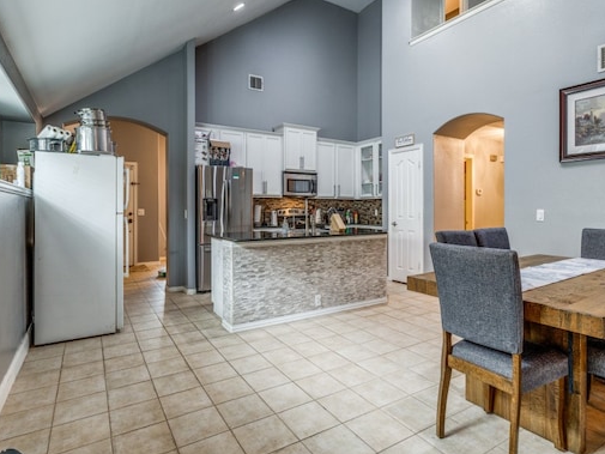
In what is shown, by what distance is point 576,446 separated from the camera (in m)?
1.82

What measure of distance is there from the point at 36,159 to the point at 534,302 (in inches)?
150

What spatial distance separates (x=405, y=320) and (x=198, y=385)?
2.27 meters

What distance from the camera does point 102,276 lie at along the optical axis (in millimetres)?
3425

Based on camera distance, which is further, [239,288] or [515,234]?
[515,234]

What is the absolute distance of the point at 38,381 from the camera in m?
2.61

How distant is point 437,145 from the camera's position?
5.17 meters

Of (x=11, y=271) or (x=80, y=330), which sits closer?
(x=11, y=271)

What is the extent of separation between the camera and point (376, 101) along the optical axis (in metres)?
6.87

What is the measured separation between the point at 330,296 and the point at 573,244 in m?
2.59

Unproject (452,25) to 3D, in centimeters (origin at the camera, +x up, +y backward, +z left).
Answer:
(274, -476, -204)

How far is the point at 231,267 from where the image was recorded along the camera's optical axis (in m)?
3.51

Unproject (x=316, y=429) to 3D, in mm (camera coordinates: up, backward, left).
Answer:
(-1106, -2041, -79)

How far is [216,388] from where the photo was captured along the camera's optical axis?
8.15 ft

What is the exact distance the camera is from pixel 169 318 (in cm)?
405

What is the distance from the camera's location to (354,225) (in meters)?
7.05

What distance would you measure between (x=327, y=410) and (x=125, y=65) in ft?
14.7

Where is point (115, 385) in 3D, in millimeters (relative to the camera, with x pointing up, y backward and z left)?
(-1086, -2556, 1291)

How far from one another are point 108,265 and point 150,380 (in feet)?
4.39

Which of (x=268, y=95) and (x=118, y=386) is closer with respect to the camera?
(x=118, y=386)

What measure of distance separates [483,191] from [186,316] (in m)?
6.63

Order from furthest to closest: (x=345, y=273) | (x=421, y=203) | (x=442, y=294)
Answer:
(x=421, y=203)
(x=345, y=273)
(x=442, y=294)

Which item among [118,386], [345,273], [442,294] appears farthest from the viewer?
[345,273]
